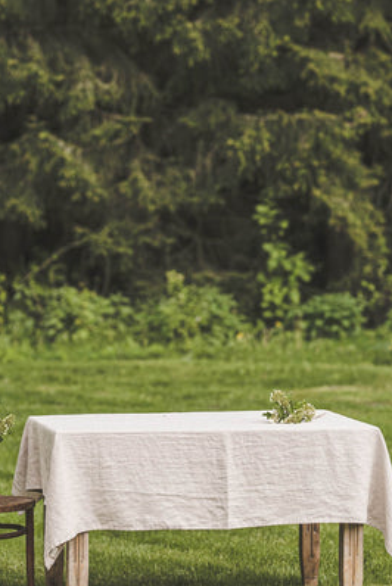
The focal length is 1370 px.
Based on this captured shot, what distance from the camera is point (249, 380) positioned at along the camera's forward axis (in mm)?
13812

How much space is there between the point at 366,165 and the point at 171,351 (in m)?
5.26

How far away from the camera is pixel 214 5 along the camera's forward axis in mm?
18264

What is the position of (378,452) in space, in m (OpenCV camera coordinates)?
(0.84, 0.74, 6.40)

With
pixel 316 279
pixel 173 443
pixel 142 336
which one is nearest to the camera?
pixel 173 443

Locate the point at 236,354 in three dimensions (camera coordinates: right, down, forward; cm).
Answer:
(46, 70, 1577)

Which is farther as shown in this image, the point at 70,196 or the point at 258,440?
the point at 70,196

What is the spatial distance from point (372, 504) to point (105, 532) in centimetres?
255

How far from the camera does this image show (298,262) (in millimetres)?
18260

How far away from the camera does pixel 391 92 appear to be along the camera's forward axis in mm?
18277

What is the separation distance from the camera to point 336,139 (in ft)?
57.6

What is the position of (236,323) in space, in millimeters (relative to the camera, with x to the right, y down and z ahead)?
(499, 371, 16965)

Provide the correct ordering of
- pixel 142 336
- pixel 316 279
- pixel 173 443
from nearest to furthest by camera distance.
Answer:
pixel 173 443 < pixel 142 336 < pixel 316 279

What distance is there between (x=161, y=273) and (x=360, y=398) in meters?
6.35

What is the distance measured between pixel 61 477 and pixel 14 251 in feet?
44.6

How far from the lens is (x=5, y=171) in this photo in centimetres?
1783

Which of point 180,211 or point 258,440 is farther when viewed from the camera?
point 180,211

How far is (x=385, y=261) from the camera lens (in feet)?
59.9

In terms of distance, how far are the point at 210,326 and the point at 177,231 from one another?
90.6 inches

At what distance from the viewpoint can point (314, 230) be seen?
19824 millimetres

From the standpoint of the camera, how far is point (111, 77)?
1848cm

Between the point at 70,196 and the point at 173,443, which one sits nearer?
the point at 173,443

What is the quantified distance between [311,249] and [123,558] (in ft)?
41.0
